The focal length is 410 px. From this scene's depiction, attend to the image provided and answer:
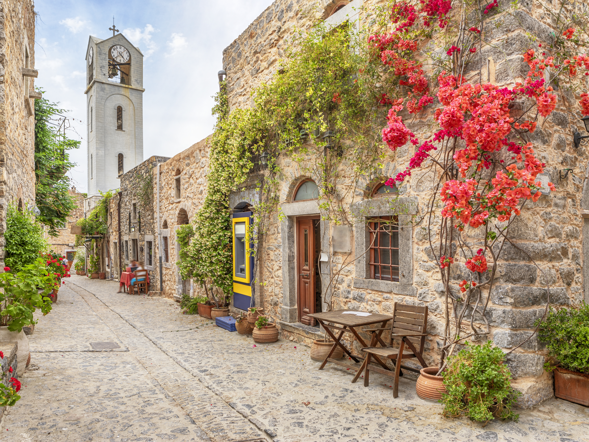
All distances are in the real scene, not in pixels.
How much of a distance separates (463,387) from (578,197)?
2463 mm

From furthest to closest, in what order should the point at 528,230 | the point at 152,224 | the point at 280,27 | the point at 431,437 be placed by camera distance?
the point at 152,224
the point at 280,27
the point at 528,230
the point at 431,437

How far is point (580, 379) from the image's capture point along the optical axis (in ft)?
12.0

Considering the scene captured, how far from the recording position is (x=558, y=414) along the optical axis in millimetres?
3537

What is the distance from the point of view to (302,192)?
6.39 metres

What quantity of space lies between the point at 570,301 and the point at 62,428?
4.84m

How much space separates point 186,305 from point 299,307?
382 centimetres

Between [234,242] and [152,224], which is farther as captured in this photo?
[152,224]

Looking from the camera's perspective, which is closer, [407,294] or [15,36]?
[407,294]

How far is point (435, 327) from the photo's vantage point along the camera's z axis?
13.9ft

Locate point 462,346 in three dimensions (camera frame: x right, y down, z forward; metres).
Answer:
(1.63, 1.22, 3.96)

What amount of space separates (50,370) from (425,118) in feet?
17.1

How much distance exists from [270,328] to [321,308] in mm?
870

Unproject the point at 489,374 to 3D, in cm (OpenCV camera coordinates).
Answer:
(161, 126, 335)

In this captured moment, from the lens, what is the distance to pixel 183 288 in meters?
11.0

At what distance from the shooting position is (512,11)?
378cm

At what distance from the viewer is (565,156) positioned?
4.15 metres

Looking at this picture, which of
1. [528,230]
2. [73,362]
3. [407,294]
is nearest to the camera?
[528,230]

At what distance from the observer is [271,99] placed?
258 inches

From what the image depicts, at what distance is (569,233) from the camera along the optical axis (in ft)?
13.6

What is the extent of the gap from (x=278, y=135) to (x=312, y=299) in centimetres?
269

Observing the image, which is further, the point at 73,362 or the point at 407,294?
the point at 73,362

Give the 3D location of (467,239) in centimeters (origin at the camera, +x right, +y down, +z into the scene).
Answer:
(169, 18, 397)
